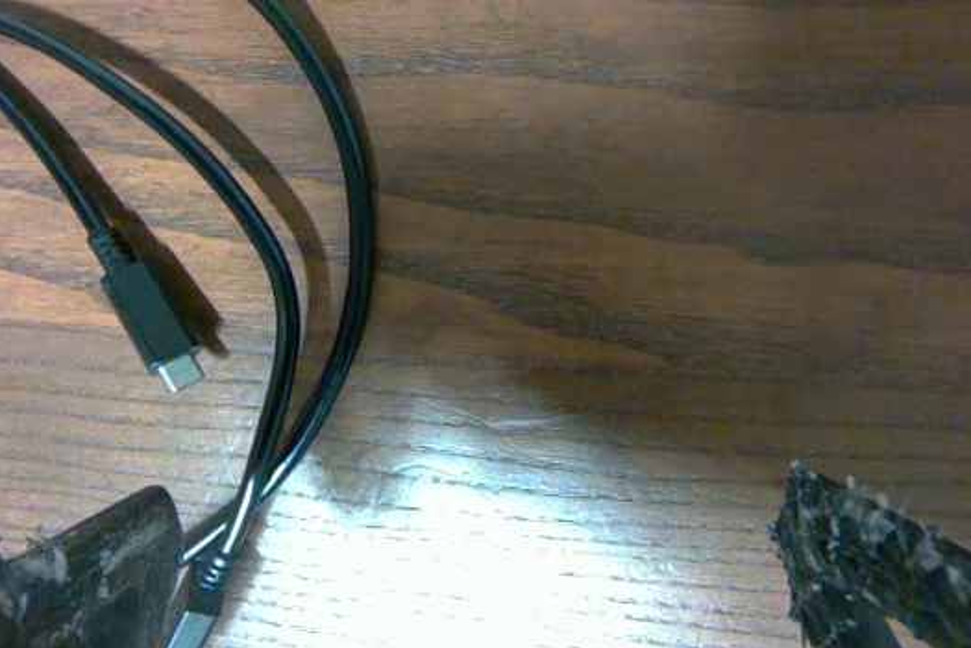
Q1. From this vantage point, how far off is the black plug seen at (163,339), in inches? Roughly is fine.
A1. Approximately 5 inches.

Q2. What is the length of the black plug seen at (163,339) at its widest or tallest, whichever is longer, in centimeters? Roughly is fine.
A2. About 3 centimeters.

